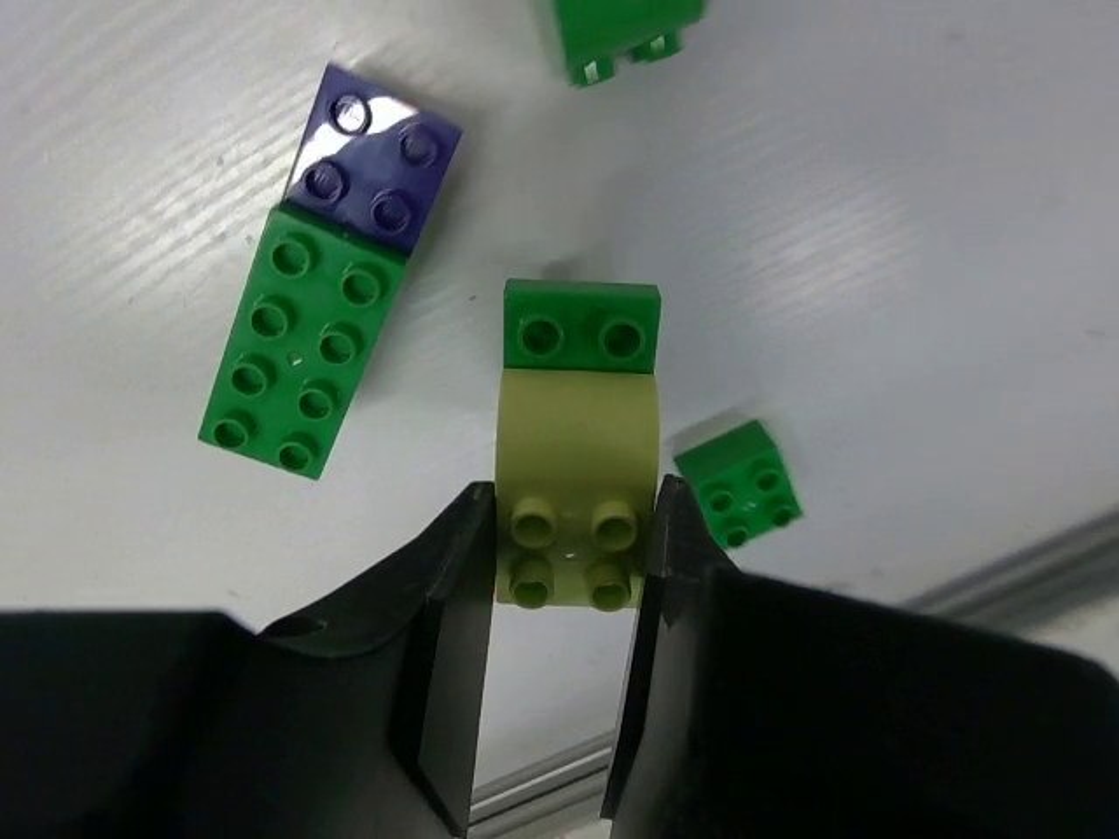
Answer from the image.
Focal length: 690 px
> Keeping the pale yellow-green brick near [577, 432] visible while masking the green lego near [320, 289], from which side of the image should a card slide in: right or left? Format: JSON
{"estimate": "left"}
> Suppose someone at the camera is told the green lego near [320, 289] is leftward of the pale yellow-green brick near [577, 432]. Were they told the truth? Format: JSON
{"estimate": "yes"}
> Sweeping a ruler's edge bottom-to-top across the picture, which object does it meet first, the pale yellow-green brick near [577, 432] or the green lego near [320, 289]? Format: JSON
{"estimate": "the pale yellow-green brick"}
